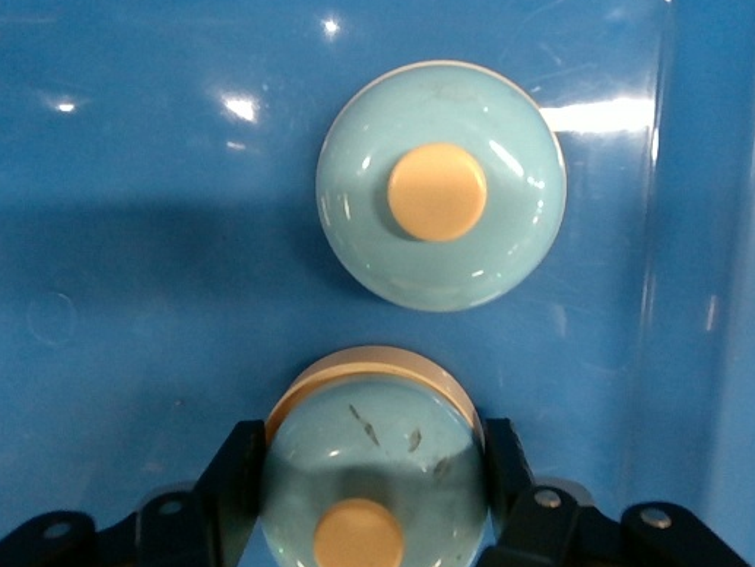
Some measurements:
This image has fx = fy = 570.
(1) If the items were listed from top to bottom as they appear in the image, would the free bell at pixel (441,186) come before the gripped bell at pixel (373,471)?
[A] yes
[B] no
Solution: [A]
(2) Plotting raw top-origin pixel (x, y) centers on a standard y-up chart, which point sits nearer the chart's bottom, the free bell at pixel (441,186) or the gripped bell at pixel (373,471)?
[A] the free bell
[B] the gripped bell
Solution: [A]
